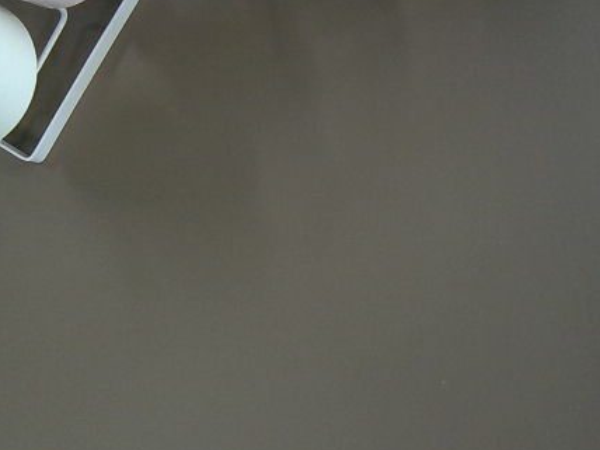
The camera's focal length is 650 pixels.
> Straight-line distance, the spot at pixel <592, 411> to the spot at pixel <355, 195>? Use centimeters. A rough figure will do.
17 cm
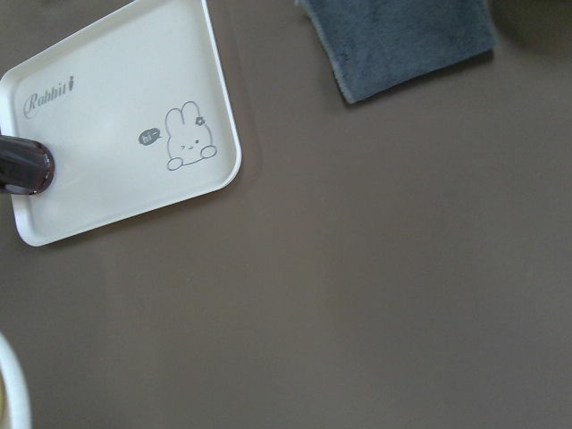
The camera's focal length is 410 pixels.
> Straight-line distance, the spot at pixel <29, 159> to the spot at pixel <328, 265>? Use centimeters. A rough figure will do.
36 cm
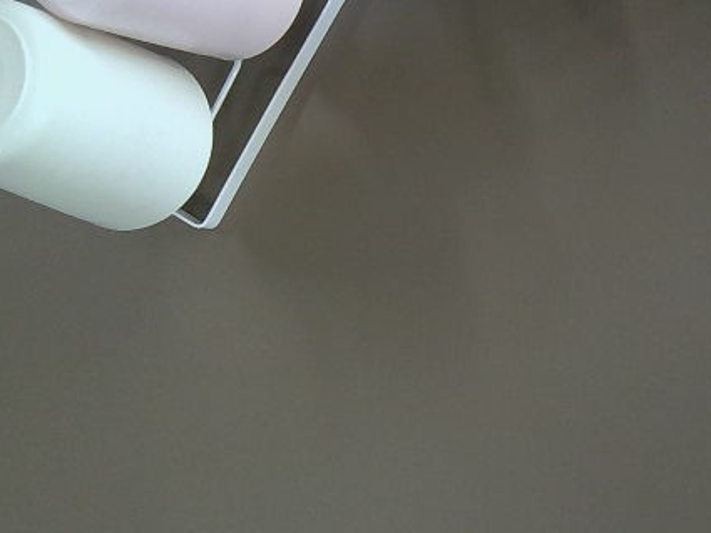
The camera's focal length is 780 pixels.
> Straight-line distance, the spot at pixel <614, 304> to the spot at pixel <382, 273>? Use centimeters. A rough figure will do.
11 cm
